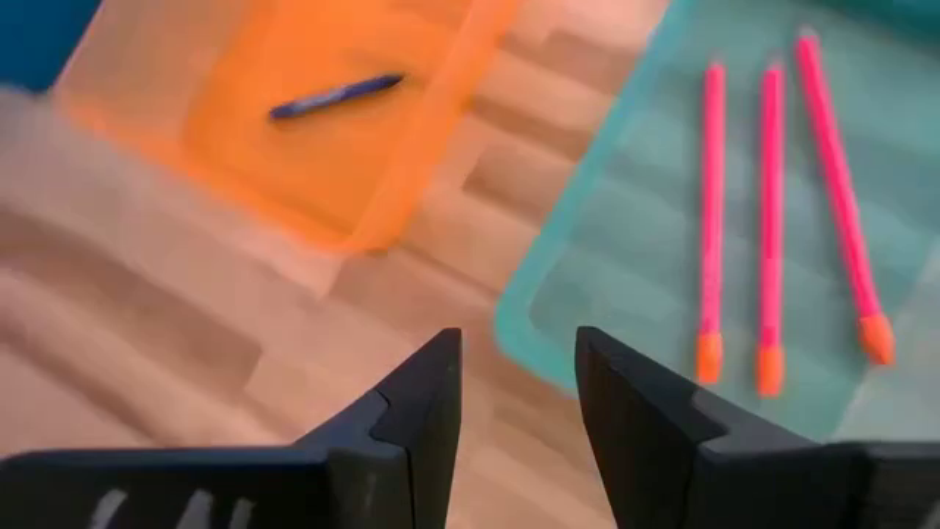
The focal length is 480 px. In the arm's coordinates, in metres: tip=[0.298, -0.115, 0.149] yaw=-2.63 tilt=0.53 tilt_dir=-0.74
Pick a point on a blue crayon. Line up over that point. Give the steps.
Blue crayon: pixel (367, 87)
Spot straight below the gripper: (550, 337)
Error right in the image ≈ -0.107 m
Error up in the image ≈ 0.151 m
Image right, in the arm's axes = (cos(yaw), sin(yaw)) = (cos(-2.63), sin(-2.63)) = (-0.872, -0.490)
Image up, in the arm's axes = (-sin(yaw), cos(yaw)) = (0.490, -0.872)
Move = error right * image right + error up * image up = -0.107 * (-0.872, -0.490) + 0.151 * (0.490, -0.872) = (0.167, -0.079) m
New position = tip + move = (0.298, -0.115) + (0.167, -0.079) = (0.465, -0.194) m
Distance to move = sqrt(0.167^2 + (-0.079)^2) = 0.185 m
Already lined up (within 0.02 m)? 0.185 >= 0.02, so no
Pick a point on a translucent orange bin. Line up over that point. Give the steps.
Translucent orange bin: pixel (184, 66)
Spot straight below the gripper: (550, 337)
Error right in the image ≈ -0.239 m
Error up in the image ≈ 0.178 m
Image right, in the arm's axes = (cos(yaw), sin(yaw)) = (cos(-2.63), sin(-2.63)) = (-0.872, -0.490)
Image up, in the arm's axes = (-sin(yaw), cos(yaw)) = (0.490, -0.872)
Move = error right * image right + error up * image up = -0.239 * (-0.872, -0.490) + 0.178 * (0.490, -0.872) = (0.296, -0.038) m
New position = tip + move = (0.298, -0.115) + (0.296, -0.038) = (0.594, -0.153) m
Distance to move = sqrt(0.296^2 + (-0.038)^2) = 0.298 m
Already lined up (within 0.02 m)? 0.298 >= 0.02, so no
